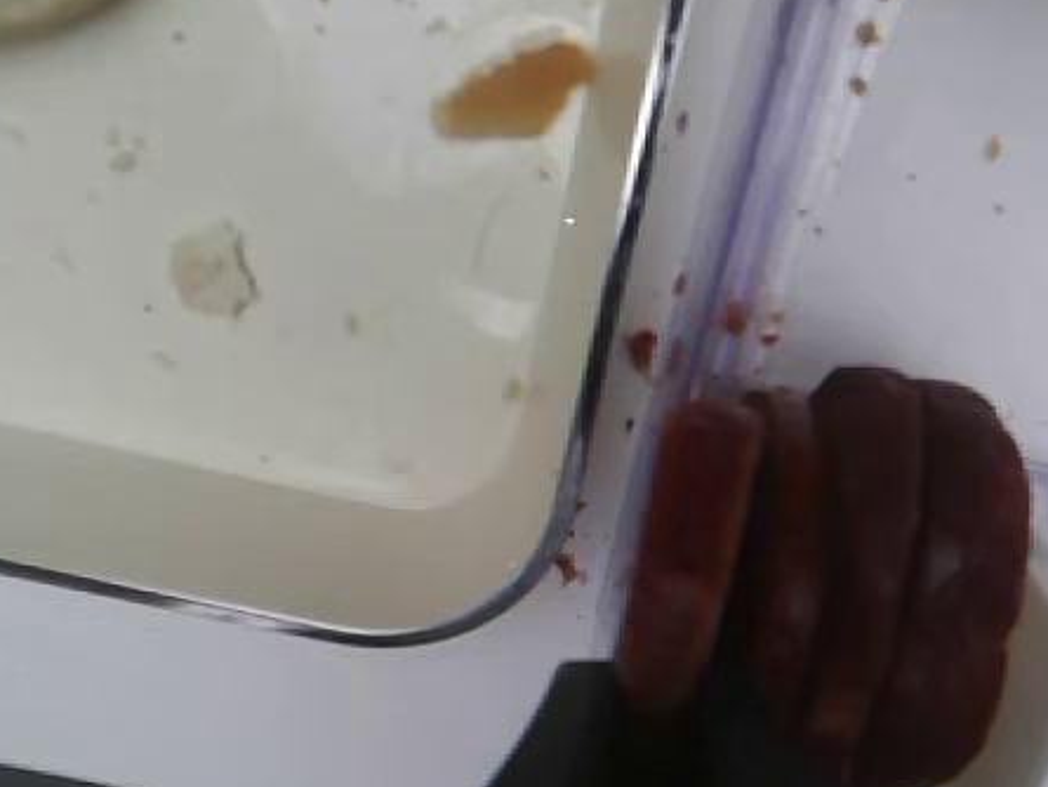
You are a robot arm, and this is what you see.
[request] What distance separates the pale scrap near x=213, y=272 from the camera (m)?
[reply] 0.171 metres
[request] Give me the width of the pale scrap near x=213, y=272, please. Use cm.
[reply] 1.1 centimetres
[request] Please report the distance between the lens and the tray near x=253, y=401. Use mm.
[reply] 180 millimetres
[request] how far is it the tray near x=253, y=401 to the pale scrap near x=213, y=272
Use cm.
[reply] 2.1 centimetres
